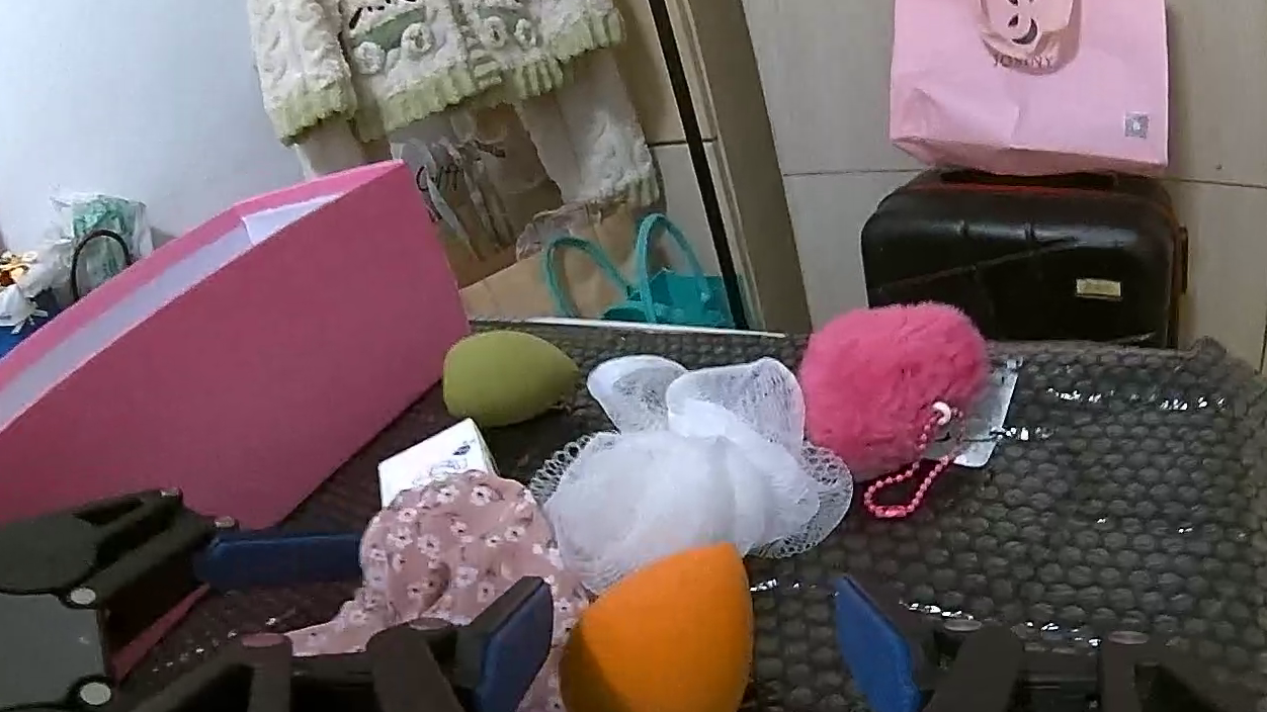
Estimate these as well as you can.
The pink storage box and the orange egg-shaped sponge @ <659, 655> differ in depth, and the closer of them is the orange egg-shaped sponge.
The photo places the pink tote bag at a depth of 66.0 centimeters.
Of the pink fluffy pom-pom and the green sponge @ <506, 377>, nearest the camera position is the pink fluffy pom-pom.
Relative to the camera, the mat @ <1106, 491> sits at a depth of 19.7 centimeters.
The green sponge @ <506, 377> measures 3.9 centimeters across.
